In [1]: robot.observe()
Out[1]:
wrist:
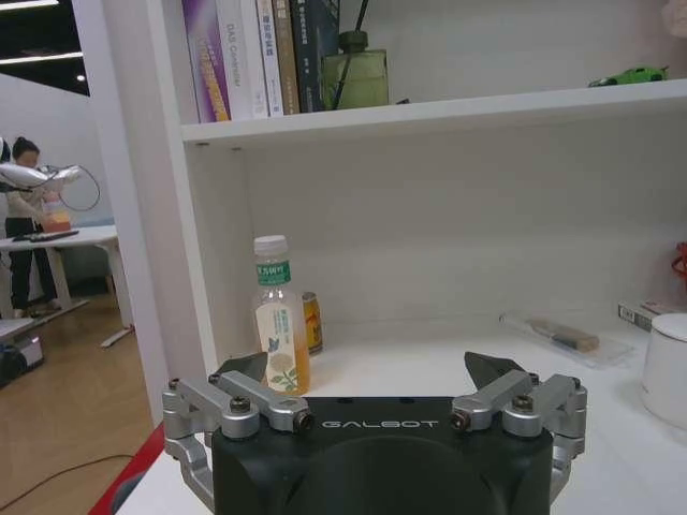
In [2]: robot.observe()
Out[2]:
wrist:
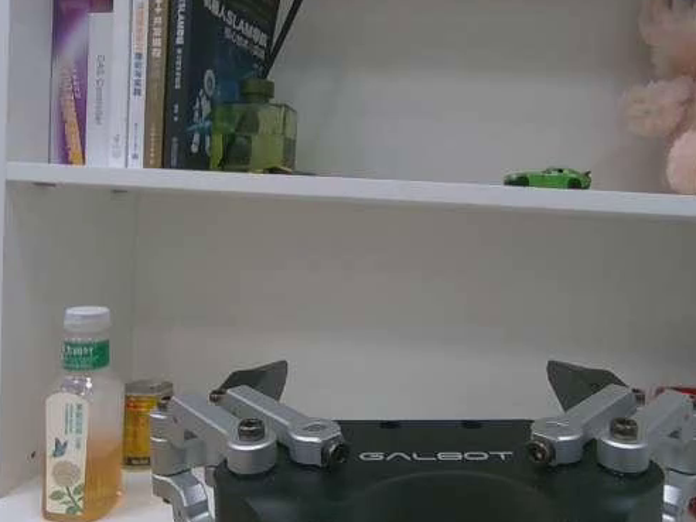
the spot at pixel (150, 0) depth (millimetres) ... 589
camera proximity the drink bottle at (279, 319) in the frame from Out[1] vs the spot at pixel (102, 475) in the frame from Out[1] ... drink bottle at (279, 319) in the frame from Out[1]
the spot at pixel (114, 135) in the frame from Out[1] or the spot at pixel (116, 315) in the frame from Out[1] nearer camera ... spot at pixel (114, 135) in the frame from Out[1]
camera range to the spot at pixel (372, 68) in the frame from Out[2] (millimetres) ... 737
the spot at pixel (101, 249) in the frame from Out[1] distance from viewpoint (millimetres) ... 3988
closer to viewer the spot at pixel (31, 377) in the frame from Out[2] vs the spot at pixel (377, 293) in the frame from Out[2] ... spot at pixel (31, 377) in the frame from Out[2]
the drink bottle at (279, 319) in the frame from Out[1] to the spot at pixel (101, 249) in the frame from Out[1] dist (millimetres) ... 4149
